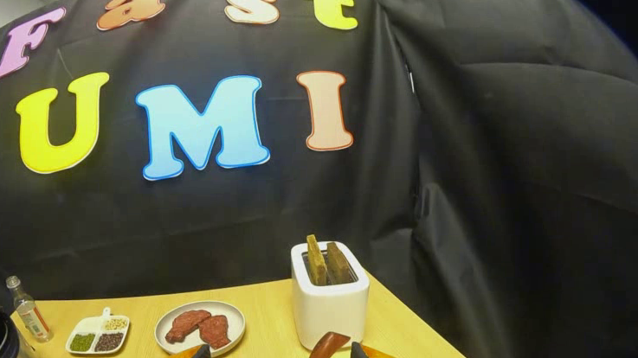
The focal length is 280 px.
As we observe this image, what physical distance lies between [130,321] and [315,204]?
0.651 meters

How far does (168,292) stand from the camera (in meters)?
0.650

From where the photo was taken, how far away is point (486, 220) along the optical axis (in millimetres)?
730

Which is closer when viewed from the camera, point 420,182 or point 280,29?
point 280,29

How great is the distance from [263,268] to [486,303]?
717mm

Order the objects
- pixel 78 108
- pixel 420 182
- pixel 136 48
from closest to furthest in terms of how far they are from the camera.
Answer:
pixel 78 108 → pixel 136 48 → pixel 420 182

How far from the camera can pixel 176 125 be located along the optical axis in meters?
0.676

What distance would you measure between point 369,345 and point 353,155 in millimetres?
670

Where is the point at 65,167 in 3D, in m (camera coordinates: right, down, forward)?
(-0.662, -0.086, 0.510)

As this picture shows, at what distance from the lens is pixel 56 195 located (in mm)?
506

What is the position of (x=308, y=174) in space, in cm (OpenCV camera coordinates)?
(-3.1, -1.7, 85.0)

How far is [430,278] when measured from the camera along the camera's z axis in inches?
32.74

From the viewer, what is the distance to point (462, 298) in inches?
27.86

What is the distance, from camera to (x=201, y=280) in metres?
0.694

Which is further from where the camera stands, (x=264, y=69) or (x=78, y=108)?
(x=264, y=69)

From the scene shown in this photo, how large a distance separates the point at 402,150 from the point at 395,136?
6.3cm

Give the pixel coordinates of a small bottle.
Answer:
(29, 308)

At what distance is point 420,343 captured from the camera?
41.6 centimetres

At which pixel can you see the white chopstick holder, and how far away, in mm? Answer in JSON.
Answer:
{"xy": [329, 297], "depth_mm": 394}
